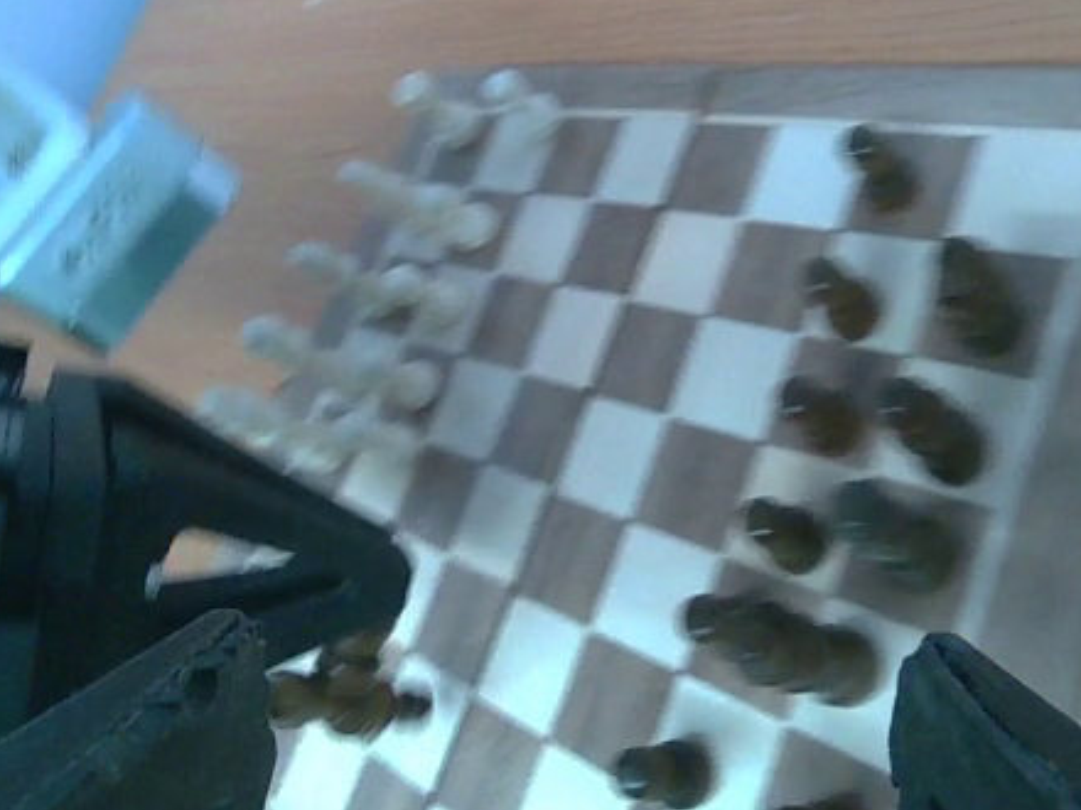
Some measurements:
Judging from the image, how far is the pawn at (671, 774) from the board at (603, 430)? 9.7 cm
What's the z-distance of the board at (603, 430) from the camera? 27.9 cm
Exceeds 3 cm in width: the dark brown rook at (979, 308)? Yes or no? No
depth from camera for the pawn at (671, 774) 21.2 cm
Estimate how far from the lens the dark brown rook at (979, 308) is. 20.2 cm
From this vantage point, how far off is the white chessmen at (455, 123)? 36.1 cm
